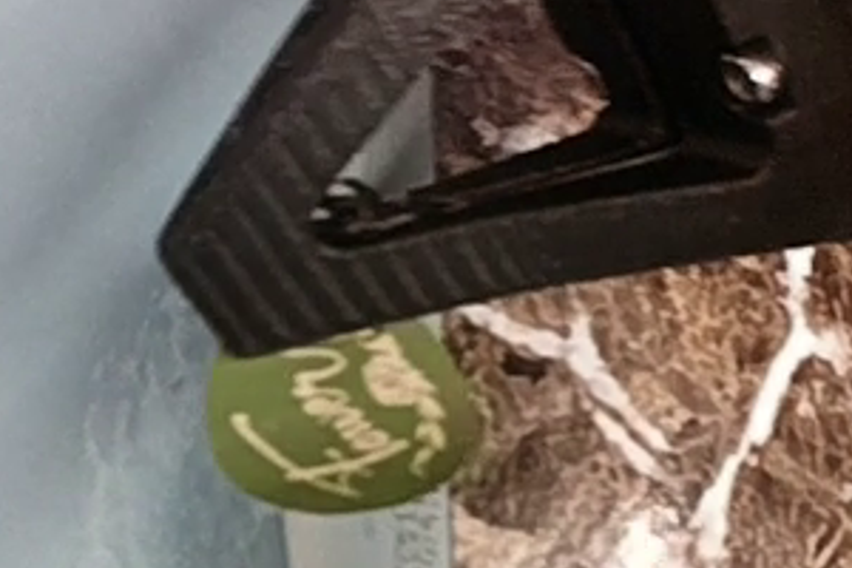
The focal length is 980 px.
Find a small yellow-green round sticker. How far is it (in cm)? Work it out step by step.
Pixel: (345, 424)
Endpoints: (213, 450), (473, 401)
Size in pixels = √((473 − 213)² + (450 − 401)²) = 265 px
Actual size ≈ 3.0 cm
Distance = focal length × actual size / size in pixels = 980 × 3.0 / 265 = 11.1 cm
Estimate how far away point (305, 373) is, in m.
0.106
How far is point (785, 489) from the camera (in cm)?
18.5
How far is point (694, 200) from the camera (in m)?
0.101
